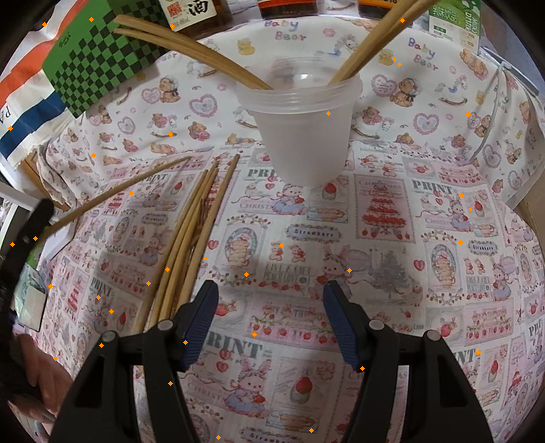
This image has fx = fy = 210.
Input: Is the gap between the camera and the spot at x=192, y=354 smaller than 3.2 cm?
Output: no
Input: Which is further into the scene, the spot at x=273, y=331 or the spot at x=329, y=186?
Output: Farther: the spot at x=329, y=186
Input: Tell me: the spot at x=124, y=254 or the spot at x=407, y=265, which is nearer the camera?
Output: Looks like the spot at x=407, y=265.
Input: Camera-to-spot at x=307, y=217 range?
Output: Roughly 17.5 cm from the viewpoint.
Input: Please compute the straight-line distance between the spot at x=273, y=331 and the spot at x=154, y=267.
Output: Estimated: 12.7 cm.
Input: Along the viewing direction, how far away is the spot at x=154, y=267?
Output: It's roughly 17.8 cm from the lens.
